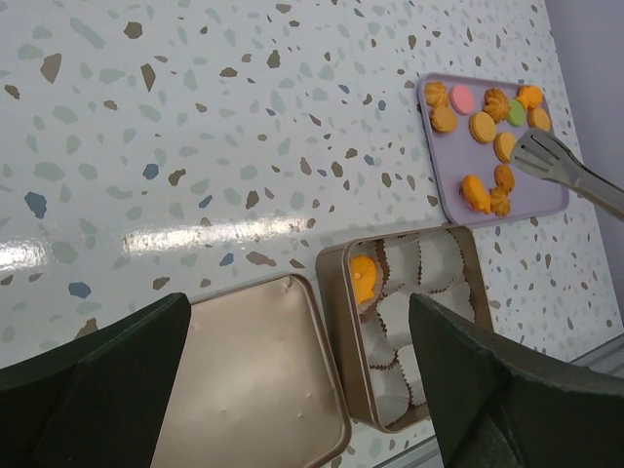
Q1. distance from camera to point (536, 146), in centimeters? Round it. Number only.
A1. 40

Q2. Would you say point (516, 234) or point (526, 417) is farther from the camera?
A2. point (516, 234)

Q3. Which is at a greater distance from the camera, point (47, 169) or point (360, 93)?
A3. point (360, 93)

